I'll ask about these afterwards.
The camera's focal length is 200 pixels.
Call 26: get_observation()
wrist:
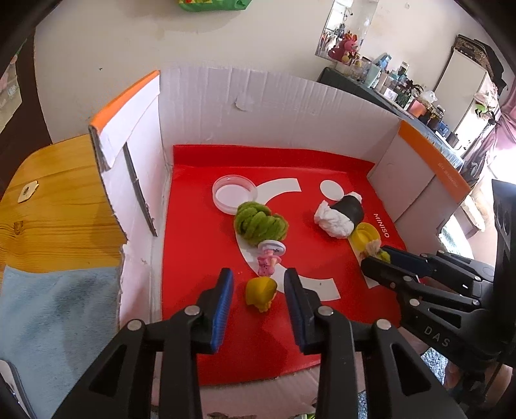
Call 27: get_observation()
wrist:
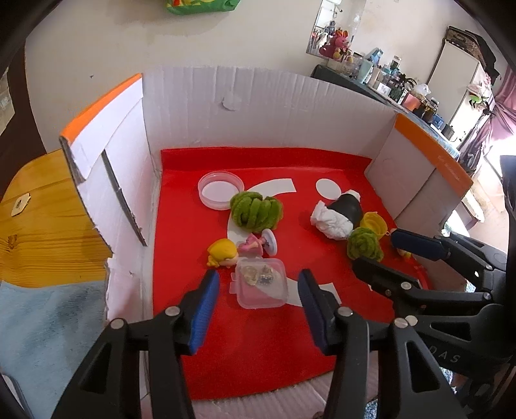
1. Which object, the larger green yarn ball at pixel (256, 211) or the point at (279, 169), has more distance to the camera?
The point at (279, 169)
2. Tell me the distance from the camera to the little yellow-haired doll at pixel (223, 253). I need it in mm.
128 millimeters
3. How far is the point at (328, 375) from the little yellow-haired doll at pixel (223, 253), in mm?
111 millimeters
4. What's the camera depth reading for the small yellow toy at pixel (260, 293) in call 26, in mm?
121 millimeters
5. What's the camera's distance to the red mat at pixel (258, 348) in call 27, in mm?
108 millimeters
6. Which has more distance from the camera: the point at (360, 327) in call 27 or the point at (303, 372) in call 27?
The point at (303, 372) in call 27
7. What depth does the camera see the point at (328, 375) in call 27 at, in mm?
95 millimeters
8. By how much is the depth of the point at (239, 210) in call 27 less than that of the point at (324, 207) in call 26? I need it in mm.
31 millimeters
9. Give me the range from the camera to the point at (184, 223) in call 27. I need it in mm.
156 millimeters
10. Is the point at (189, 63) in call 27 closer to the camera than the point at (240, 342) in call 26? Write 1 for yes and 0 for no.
0
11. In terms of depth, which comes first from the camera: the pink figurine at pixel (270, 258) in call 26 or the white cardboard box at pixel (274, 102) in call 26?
The pink figurine
